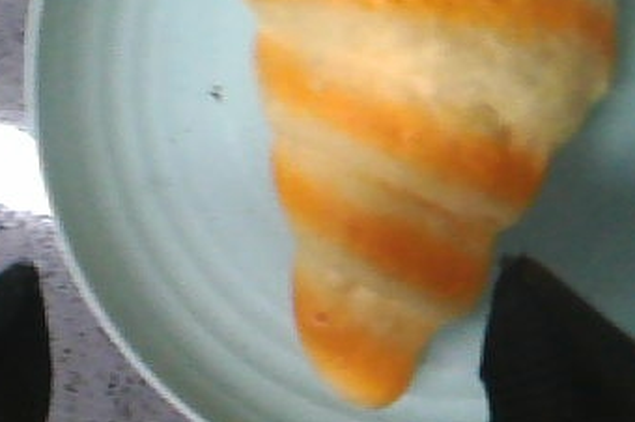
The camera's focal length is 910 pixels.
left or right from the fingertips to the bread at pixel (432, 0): Right
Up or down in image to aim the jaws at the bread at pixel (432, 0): Up
